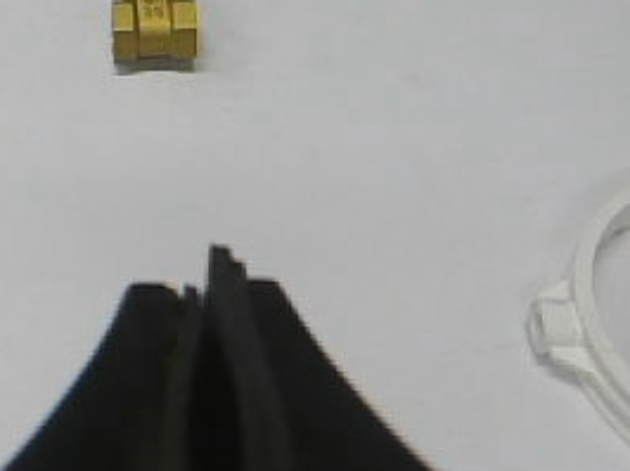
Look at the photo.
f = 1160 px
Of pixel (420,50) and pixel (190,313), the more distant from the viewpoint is pixel (420,50).
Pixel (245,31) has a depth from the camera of 48.2cm.
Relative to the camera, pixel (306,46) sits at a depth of 48.1cm.
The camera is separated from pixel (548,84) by 48.1cm.
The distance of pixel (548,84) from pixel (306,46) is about 9.9cm.
